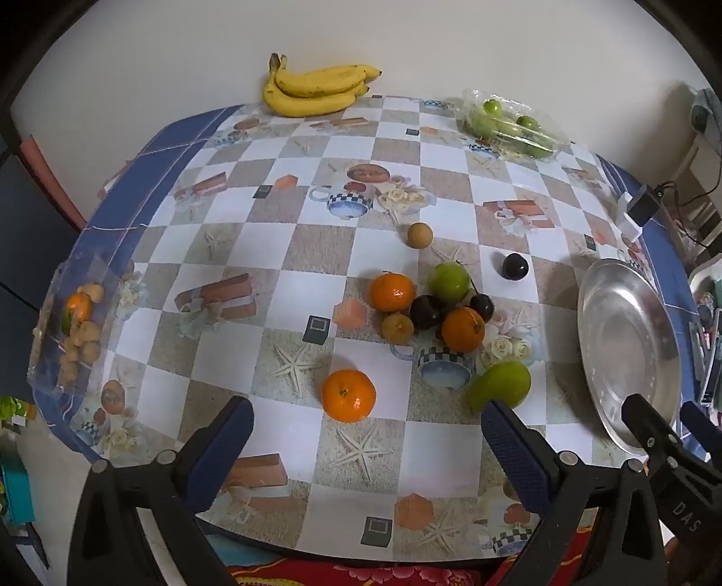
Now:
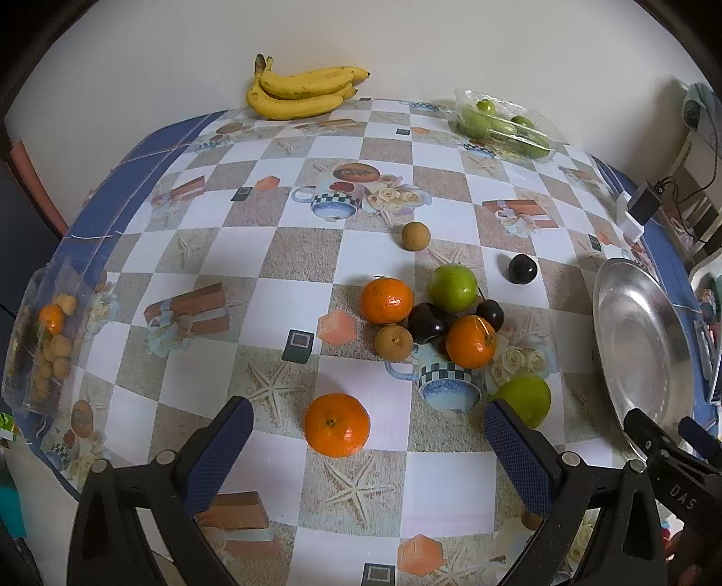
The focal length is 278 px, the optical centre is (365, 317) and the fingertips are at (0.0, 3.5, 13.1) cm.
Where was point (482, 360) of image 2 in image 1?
[473, 346]
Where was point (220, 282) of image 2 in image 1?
[246, 273]
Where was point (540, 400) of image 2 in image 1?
[523, 383]
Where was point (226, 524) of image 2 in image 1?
[250, 483]
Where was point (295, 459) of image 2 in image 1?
[312, 426]
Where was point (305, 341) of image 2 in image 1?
[322, 326]
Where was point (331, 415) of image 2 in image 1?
[344, 387]
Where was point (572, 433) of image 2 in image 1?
[553, 416]
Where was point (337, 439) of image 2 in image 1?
[348, 407]
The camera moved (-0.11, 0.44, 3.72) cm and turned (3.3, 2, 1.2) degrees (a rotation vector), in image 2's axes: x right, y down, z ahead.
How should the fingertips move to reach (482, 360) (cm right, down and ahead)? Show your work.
Match in image 1: (473, 346)
Lens distortion: too large to triangulate
Depth by eye ≈ 17.6 cm
Right of the camera ≈ 8.0 cm
Down from the camera ≈ 2.9 cm
Offset = (right, down, depth) - fingertips = (8.0, 2.9, 17.6) - (0.0, 3.5, 13.1) = (8.0, -0.6, 4.5) cm
Between the fingers? no
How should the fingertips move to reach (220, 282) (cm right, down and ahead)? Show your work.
Match in image 1: (246, 273)
Lens distortion: too large to triangulate
Depth by eye ≈ 22.7 cm
Right of the camera ≈ -13.2 cm
Down from the camera ≈ -3.2 cm
Offset = (right, down, depth) - fingertips = (-13.2, -3.2, 22.7) - (0.0, 3.5, 13.1) = (-13.2, -6.7, 9.6) cm
Between the fingers? no
